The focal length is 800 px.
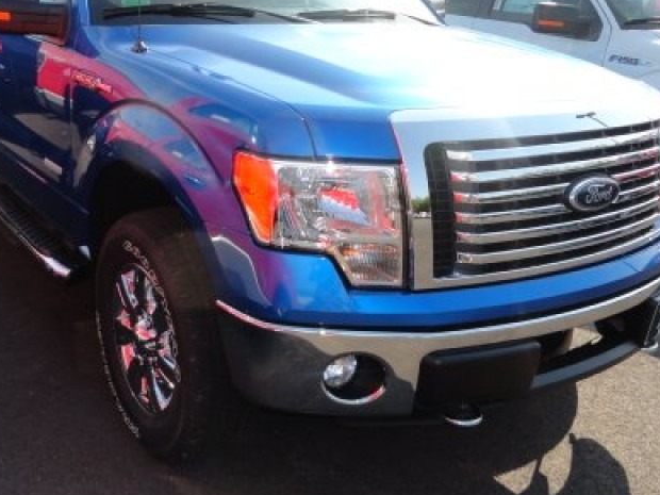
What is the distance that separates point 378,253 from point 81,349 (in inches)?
75.9

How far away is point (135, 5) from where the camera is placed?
3029mm

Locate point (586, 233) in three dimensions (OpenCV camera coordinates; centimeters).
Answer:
(77, -5, 248)

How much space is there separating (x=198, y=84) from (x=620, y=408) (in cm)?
215

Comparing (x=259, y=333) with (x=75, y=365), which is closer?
(x=259, y=333)

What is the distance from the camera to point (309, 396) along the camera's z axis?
7.14ft

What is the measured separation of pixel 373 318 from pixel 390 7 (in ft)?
6.46

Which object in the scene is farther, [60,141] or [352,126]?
[60,141]

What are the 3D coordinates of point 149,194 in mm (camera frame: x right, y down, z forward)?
(-623, -184, 2711)

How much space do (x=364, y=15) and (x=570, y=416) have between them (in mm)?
1837

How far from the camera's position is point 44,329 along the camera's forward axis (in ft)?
12.1

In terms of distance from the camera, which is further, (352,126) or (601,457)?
(601,457)

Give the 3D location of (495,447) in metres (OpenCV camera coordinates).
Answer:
(0.60, 0.72, 2.99)

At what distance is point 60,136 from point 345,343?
168cm

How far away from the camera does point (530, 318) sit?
7.54 ft

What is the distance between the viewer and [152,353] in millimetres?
2657

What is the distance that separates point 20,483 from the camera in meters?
2.60

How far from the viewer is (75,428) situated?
9.58 ft

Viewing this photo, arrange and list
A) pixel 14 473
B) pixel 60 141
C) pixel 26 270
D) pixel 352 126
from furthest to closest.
pixel 26 270 > pixel 60 141 > pixel 14 473 > pixel 352 126

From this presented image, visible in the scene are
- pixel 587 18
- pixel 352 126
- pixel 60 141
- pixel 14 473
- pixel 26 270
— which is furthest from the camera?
pixel 587 18

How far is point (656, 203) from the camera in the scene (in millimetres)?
2767

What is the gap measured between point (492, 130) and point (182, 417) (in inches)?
49.1

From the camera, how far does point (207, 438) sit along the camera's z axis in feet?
8.11
